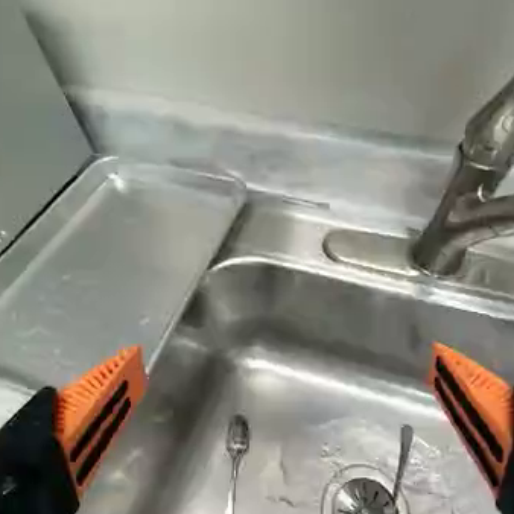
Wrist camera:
Hey, how wide's the tray? Write numbers in words.
Thirty-two centimetres.
How far does the camera sit from the tray? Write numbers in words.
Forty-three centimetres.
